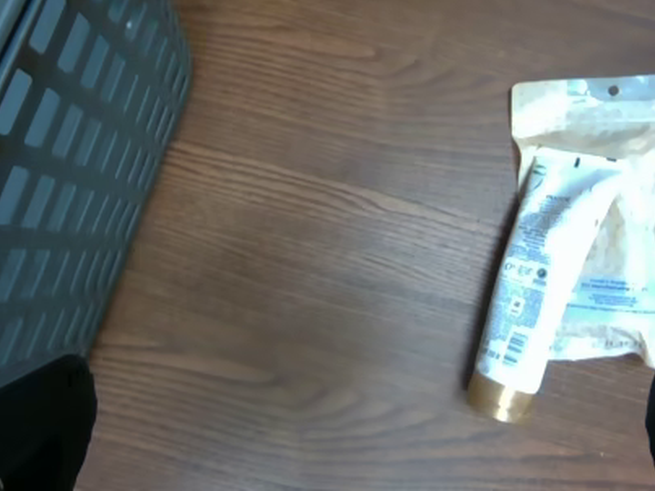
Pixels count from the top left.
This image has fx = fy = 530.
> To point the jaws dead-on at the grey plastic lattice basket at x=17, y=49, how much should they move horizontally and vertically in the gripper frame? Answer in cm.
12.6 centimetres to the left / 3.8 centimetres up
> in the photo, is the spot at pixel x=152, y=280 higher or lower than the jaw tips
higher
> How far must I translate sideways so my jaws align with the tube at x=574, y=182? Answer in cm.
16.5 centimetres to the right
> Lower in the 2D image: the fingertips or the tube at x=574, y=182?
the fingertips
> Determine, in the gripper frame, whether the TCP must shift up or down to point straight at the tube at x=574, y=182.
down
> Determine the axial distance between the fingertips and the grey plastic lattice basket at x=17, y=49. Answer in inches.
4.9 inches
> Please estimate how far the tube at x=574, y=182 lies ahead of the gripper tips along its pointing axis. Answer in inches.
12.1 inches
